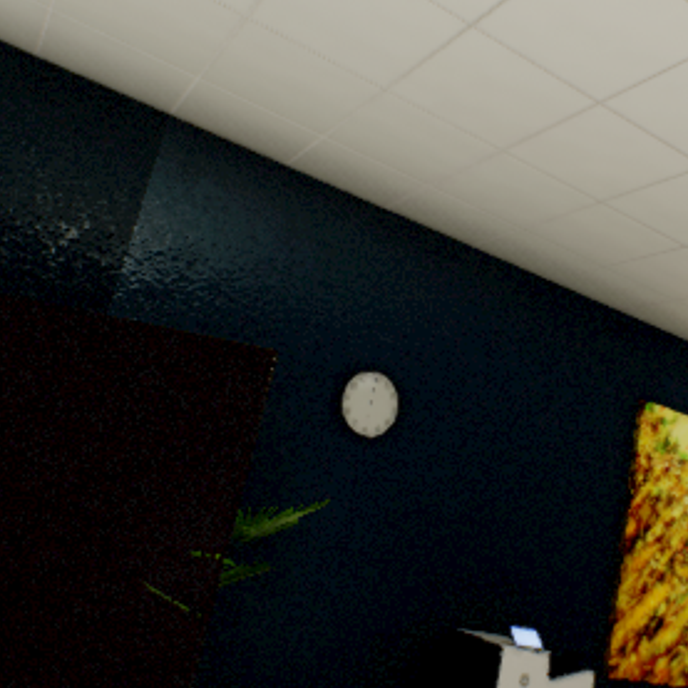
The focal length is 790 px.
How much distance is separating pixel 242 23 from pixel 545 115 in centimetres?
100

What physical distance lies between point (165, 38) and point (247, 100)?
38cm

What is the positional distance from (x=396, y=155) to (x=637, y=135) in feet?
3.14

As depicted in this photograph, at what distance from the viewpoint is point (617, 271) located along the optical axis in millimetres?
3701

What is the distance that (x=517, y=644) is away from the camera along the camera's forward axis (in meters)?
3.18

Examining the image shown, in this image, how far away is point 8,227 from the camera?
2975 mm

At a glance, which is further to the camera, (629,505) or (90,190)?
(629,505)

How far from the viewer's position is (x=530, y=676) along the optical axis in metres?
3.18

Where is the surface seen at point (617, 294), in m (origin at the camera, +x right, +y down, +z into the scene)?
(1.43, -0.26, 4.00)

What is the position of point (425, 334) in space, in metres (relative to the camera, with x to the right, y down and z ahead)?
(0.40, -0.05, 3.69)

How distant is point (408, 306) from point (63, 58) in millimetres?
1706

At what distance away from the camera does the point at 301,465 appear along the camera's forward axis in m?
3.37

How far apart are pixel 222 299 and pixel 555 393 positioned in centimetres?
178

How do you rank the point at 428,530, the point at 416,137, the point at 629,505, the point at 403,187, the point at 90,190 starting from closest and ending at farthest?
the point at 416,137
the point at 90,190
the point at 403,187
the point at 428,530
the point at 629,505

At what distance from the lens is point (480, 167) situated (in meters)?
3.02

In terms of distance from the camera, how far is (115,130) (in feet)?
10.4

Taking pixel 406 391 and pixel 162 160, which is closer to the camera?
pixel 162 160

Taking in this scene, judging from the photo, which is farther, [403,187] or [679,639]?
[679,639]

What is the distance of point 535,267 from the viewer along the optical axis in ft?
12.8

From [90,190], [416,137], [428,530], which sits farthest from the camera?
[428,530]

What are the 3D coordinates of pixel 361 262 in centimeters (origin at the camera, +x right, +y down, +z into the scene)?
(9, -37, 358)

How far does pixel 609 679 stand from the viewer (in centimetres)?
398

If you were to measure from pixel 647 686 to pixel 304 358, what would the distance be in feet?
8.46
